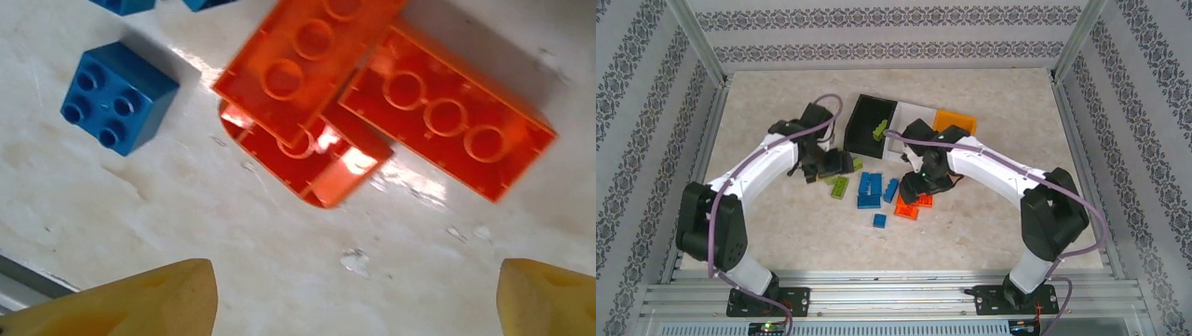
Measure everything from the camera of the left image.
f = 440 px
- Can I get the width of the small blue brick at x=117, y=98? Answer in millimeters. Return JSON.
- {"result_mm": 38}
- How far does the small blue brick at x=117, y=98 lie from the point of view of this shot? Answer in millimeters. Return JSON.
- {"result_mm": 160}
